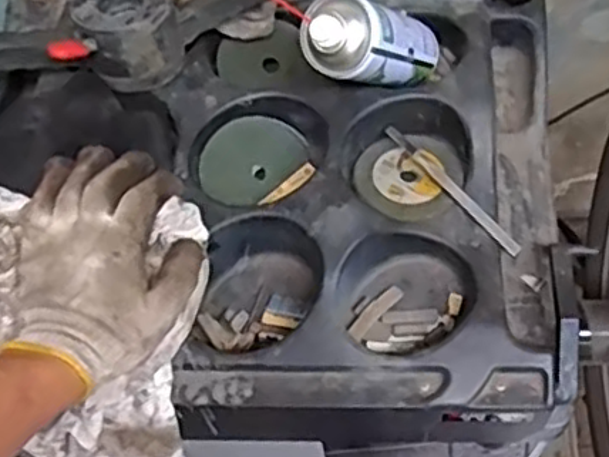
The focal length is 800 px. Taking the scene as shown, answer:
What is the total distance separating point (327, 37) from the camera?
2.047 ft

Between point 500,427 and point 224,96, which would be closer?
point 500,427

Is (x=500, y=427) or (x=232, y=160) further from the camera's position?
(x=232, y=160)

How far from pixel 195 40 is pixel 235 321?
0.837ft

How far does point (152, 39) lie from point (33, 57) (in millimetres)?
98

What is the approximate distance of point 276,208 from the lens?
2.210 ft

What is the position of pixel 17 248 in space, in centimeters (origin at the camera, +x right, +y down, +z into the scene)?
(-21.4, 1.6, 63.3)

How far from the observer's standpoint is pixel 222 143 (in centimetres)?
72.8

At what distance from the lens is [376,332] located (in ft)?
2.240

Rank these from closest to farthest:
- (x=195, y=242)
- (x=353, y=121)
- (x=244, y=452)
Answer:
(x=195, y=242) < (x=353, y=121) < (x=244, y=452)

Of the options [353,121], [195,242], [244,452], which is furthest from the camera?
[244,452]

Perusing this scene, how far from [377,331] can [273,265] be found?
110 millimetres

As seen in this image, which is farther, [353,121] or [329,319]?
[353,121]

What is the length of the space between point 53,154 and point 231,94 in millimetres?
163

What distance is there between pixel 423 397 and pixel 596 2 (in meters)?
0.848

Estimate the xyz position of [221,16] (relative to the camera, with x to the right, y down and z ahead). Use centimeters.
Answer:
(-7.2, -18.6, 73.5)

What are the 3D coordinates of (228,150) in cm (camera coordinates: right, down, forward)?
(-6.6, -6.9, 73.0)

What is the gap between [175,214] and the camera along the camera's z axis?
63.8 cm

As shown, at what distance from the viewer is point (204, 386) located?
64.5 centimetres

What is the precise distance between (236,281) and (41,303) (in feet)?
0.564

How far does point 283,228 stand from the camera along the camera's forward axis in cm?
67.9

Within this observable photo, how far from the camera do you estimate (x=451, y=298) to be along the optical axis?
2.261 ft

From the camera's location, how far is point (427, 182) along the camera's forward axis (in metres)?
0.715
